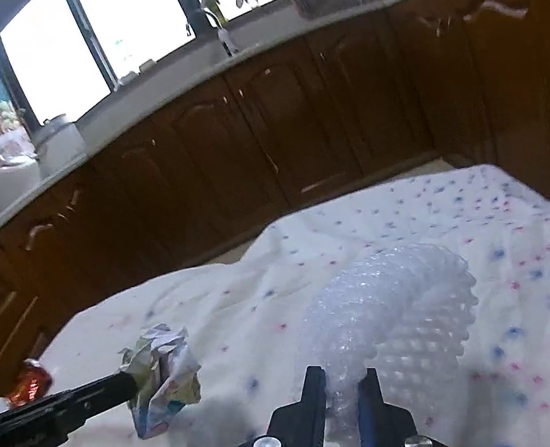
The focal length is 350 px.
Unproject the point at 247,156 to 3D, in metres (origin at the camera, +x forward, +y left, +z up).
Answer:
(1.468, 0.121, 0.283)

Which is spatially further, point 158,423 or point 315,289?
point 315,289

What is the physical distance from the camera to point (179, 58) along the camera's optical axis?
180.3cm

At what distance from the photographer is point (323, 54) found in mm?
1300

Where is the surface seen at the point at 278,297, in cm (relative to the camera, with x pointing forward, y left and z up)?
(31.0, -0.3, -6.5)

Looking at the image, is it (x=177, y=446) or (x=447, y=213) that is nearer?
(x=177, y=446)

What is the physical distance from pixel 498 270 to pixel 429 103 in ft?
4.150

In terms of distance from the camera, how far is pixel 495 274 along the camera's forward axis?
0.207 meters

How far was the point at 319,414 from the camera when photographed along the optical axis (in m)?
0.085

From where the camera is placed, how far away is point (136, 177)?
1.496 m

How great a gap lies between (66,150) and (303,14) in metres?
1.320

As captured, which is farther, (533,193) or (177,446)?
(533,193)

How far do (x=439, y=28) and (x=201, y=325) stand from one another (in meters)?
1.068

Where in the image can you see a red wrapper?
[32, 380]

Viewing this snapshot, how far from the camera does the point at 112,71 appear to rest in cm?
193.0

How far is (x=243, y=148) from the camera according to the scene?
1457 millimetres

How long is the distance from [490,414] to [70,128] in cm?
196.2

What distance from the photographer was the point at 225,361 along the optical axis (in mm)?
274
